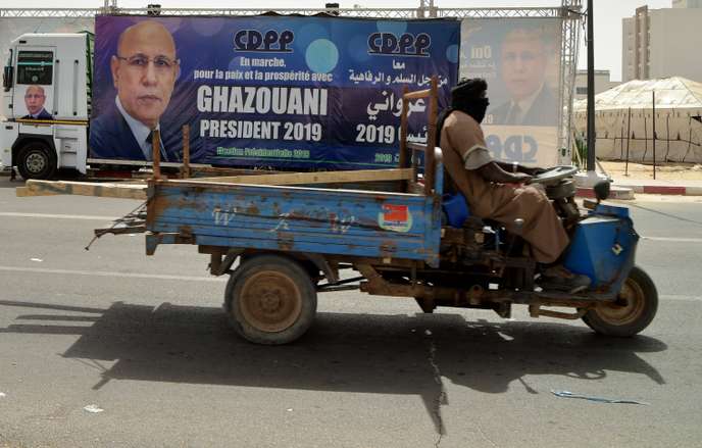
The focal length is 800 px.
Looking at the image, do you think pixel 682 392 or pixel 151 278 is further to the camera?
pixel 151 278

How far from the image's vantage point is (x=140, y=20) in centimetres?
1706

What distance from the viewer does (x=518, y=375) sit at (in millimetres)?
5215

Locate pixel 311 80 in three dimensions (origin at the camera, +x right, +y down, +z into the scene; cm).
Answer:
(-82, -299, 1666)

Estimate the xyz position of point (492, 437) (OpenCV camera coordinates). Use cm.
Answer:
(74, 111, 417)

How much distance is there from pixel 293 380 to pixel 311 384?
13cm

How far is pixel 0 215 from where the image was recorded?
37.1 feet

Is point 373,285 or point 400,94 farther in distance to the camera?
point 400,94

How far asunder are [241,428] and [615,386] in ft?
7.90

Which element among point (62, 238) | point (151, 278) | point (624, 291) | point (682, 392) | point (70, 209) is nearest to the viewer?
point (682, 392)

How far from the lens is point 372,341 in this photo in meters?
5.89

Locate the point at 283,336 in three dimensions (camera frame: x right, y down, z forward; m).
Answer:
(-0.47, 0.78, 5.57)

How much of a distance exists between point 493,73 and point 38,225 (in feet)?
38.7

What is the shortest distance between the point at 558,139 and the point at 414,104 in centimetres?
419

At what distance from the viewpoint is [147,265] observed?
8266 millimetres

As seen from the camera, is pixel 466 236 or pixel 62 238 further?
pixel 62 238

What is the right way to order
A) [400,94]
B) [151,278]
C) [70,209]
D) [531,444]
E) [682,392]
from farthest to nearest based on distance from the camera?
[400,94] > [70,209] > [151,278] > [682,392] > [531,444]

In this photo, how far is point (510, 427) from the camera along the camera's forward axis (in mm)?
4316

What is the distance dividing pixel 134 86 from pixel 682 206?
11.6m

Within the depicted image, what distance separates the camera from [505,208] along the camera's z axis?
548cm

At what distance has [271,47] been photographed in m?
16.7

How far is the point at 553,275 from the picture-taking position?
5.65 meters

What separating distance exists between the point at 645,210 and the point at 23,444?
1347 centimetres
